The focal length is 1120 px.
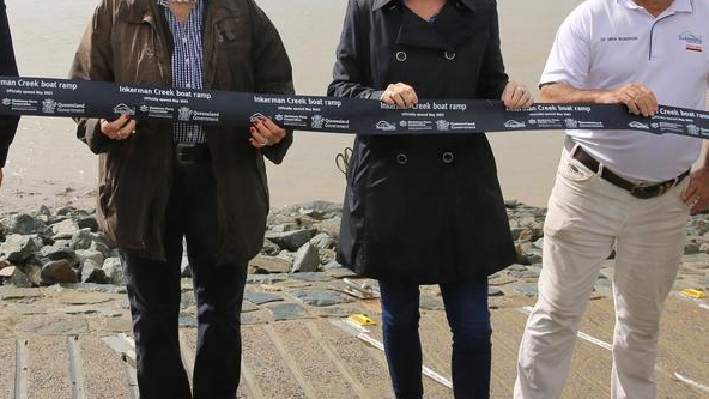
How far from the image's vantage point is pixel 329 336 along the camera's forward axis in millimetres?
5143

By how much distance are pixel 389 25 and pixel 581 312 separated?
3.83 ft

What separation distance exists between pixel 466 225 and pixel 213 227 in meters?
0.83

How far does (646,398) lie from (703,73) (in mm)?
1166

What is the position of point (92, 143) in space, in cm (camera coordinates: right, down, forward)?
(-84, -18, 355)

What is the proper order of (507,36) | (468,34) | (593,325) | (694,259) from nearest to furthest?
1. (468,34)
2. (593,325)
3. (694,259)
4. (507,36)

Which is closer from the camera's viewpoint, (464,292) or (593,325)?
(464,292)

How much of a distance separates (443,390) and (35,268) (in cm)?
323

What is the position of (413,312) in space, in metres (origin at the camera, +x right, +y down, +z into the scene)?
(0.20, 0.38, 3.91)

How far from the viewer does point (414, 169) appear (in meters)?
3.75

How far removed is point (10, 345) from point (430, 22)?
2.33 metres

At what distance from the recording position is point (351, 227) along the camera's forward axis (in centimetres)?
384

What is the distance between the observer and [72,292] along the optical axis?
602cm

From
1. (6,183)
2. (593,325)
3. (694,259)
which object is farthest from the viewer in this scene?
(6,183)

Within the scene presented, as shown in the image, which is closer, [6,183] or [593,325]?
[593,325]

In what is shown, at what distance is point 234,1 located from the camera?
3630 mm

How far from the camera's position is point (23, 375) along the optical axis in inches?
174

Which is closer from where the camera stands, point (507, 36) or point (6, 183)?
point (6, 183)

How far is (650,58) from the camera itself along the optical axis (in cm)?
396

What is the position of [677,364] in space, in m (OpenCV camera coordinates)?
(1.40, 0.72, 5.18)

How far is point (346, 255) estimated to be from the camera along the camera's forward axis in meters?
3.84

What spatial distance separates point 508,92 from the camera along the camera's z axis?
3.78m

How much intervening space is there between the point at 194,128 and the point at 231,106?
0.14m
